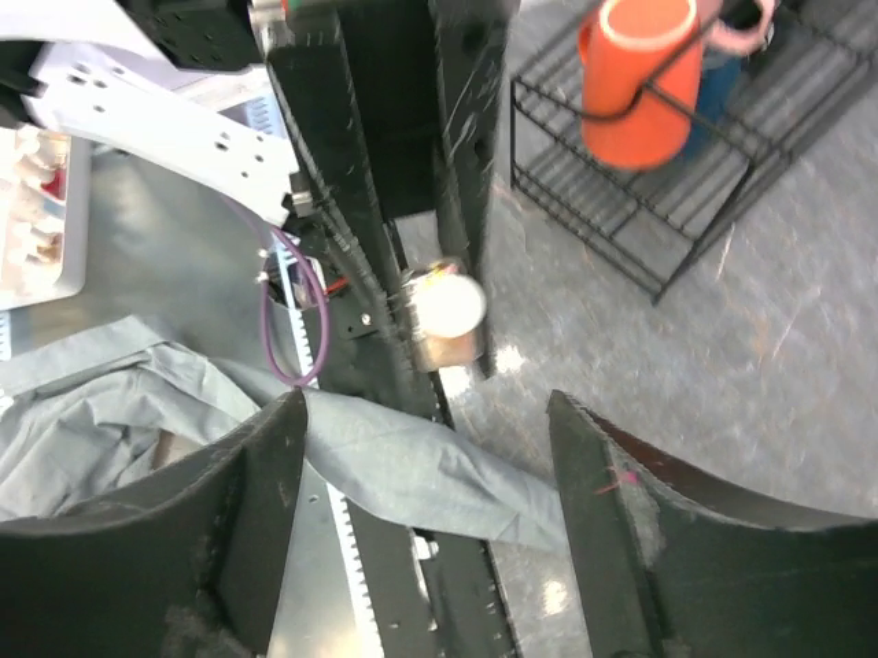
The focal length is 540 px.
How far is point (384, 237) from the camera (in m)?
0.18
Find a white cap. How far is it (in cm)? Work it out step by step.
Location: (449, 302)
Edges: (451, 274), (451, 337)
Size in the image = 337 - 274 = 63 px
Actual size ≈ 1.7 cm
Depth = focal length × actual size / size in the image = 540 × 1.7 / 63 = 14.6 cm
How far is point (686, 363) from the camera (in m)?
0.51
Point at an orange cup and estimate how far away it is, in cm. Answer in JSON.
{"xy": [633, 34], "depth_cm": 33.2}
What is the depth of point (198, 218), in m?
0.64
